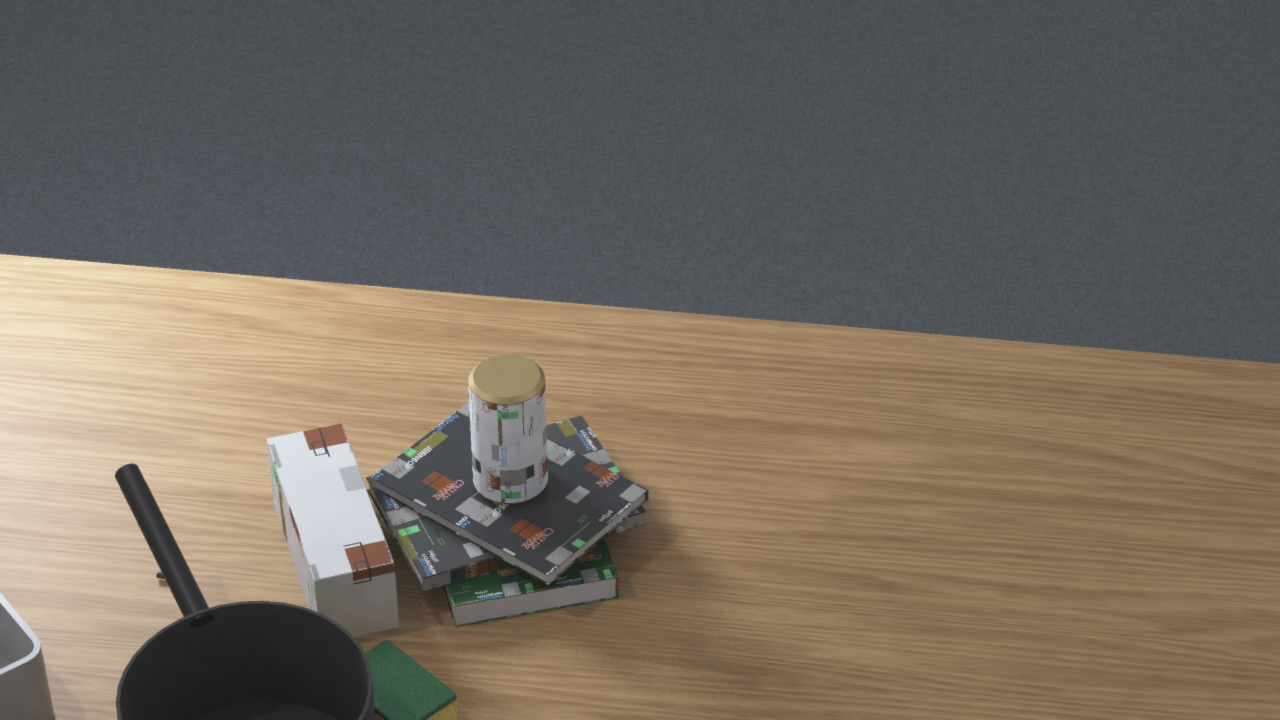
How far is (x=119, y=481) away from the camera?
2.310 meters

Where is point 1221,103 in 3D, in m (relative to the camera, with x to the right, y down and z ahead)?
(0.977, -0.431, 4.619)

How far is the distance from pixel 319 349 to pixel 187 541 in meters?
0.289

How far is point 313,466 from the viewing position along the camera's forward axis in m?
2.417

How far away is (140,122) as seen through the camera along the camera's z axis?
4572mm

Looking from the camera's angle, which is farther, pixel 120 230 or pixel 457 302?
pixel 120 230

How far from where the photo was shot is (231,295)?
273.3 cm

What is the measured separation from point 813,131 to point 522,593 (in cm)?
229.6

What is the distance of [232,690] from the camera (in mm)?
2281

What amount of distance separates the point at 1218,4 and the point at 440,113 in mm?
1400

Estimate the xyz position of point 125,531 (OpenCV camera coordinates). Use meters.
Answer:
(-0.461, 0.154, 2.464)

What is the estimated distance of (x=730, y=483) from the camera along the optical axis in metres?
2.515

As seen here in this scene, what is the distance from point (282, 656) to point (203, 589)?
0.174m

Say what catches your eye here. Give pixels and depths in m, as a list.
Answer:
- box [333,530]: 2.353 m
- book [518,528]: 2.388 m

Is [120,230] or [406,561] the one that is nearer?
[406,561]

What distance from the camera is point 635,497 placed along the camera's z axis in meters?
2.419

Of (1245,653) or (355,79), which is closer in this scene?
(1245,653)

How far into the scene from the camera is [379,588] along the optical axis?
233.4cm
